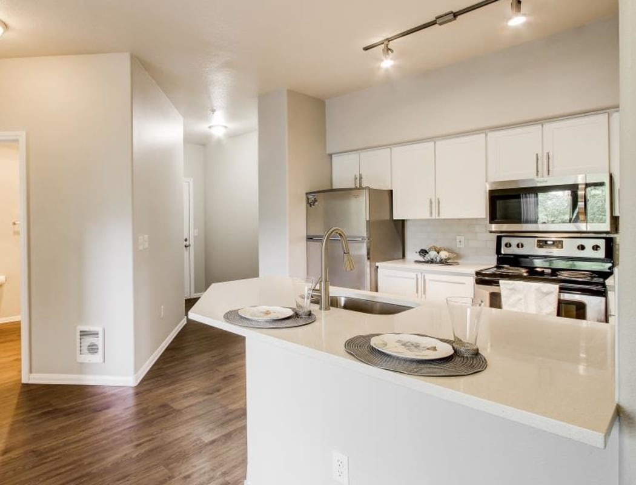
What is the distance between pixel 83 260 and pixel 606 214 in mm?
3978

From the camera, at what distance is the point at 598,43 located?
2773 mm

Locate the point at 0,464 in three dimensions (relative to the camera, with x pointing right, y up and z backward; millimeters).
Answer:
(-1733, -1211, -2139)

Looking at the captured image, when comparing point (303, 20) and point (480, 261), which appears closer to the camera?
point (303, 20)

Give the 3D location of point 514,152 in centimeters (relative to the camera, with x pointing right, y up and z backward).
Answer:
(162, 74, -323)

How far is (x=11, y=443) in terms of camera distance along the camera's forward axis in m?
2.35

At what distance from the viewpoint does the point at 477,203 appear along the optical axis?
344cm

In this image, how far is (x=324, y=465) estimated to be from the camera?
5.02 ft

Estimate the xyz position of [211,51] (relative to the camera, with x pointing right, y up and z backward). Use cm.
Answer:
(-85, 153, -315)

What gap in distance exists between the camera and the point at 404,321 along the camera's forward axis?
152cm

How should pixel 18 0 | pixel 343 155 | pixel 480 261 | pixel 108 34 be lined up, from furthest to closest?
pixel 343 155 → pixel 480 261 → pixel 108 34 → pixel 18 0

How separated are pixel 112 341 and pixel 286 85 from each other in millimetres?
2839

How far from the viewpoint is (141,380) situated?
3283 millimetres

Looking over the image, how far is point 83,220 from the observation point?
3.20m

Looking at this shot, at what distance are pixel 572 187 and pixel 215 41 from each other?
2868mm

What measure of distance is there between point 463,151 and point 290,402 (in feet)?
9.12

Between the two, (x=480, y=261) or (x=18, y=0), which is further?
(x=480, y=261)

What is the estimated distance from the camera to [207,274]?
22.1 feet

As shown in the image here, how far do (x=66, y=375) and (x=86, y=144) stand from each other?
74.6 inches

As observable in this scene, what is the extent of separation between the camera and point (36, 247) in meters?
3.21

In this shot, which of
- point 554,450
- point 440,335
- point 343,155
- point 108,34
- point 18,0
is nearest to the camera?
point 554,450

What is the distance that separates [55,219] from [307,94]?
2669mm

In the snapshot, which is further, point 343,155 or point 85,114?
point 343,155
